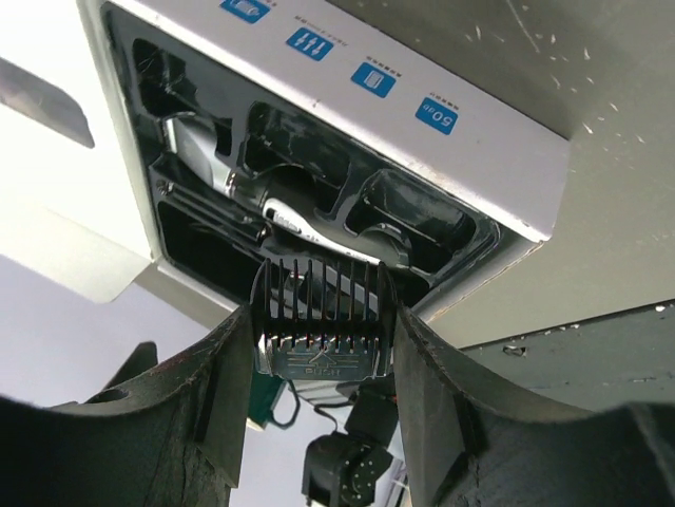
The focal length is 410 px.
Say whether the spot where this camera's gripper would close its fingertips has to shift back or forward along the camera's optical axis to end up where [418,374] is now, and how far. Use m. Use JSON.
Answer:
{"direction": "back", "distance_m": 0.051}

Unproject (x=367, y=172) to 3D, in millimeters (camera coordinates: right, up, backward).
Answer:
(13, 36, -177)

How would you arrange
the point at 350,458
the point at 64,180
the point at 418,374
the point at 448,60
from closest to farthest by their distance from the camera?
the point at 418,374
the point at 448,60
the point at 64,180
the point at 350,458

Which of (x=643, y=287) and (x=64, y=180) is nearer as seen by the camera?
(x=643, y=287)

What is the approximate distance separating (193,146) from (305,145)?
0.253 ft

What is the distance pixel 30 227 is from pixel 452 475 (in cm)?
42.8

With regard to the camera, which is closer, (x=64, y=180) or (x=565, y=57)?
(x=565, y=57)

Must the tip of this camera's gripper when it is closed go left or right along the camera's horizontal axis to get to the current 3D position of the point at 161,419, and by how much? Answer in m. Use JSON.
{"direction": "left", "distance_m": 0.022}

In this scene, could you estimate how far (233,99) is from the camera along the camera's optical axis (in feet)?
0.586

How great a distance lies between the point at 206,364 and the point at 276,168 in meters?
0.161

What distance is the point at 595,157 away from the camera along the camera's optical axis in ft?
0.600

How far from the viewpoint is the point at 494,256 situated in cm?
17.7

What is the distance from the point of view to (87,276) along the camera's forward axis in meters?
0.368

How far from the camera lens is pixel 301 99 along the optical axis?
0.151 meters

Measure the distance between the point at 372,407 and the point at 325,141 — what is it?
421 mm

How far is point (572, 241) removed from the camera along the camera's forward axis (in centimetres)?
22.5

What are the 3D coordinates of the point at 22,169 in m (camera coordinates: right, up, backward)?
(-0.252, 0.070, -0.328)

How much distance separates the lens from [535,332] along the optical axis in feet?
1.007

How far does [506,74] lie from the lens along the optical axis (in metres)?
0.172

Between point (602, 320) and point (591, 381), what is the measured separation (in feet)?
0.267

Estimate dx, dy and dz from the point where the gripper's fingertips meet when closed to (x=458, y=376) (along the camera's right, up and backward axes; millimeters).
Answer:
(29, -4, 64)

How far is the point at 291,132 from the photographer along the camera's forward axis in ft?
0.654

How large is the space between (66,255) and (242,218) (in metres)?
0.211

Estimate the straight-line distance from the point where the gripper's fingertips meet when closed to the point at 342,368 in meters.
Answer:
0.021

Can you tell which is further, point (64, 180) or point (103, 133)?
point (64, 180)

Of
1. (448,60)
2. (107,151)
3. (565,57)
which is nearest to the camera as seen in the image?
(565,57)

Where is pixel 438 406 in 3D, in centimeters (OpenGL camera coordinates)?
(2.0, -2.9, -8.0)
